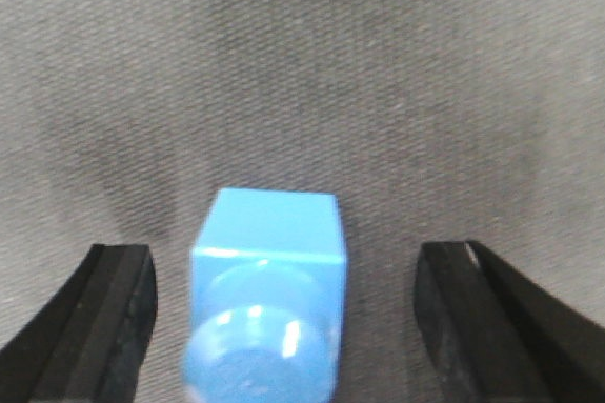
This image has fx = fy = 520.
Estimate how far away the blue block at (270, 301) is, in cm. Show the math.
Physical size ≈ 3.0 cm
Endpoints: (192, 296), (342, 307)
Size in pixels = sqrt((342 - 192)^2 + (307 - 296)^2) = 150 px
Depth = focal length * physical size / size in pixels = 520 * 3.0 / 150 = 10.4 cm
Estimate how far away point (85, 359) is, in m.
0.077
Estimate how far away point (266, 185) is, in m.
0.138
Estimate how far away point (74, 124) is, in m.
0.135
